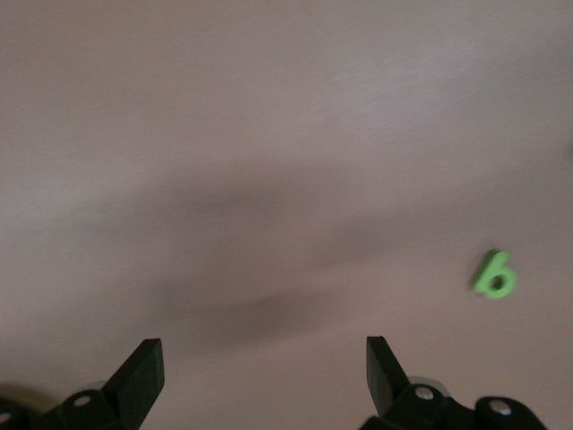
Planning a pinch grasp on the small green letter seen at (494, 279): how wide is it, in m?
0.03 metres
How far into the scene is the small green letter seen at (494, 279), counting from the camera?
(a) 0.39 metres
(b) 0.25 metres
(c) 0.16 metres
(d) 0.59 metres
b
